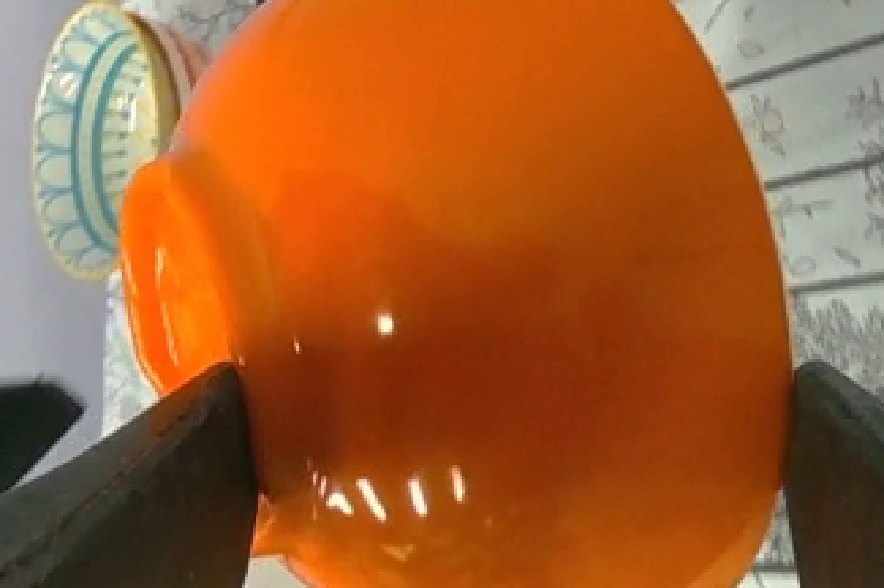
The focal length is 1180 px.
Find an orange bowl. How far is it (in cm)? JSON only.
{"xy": [447, 227], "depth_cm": 12.6}
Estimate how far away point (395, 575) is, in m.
0.14
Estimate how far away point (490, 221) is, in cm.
12.5
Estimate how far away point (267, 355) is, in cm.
13.4
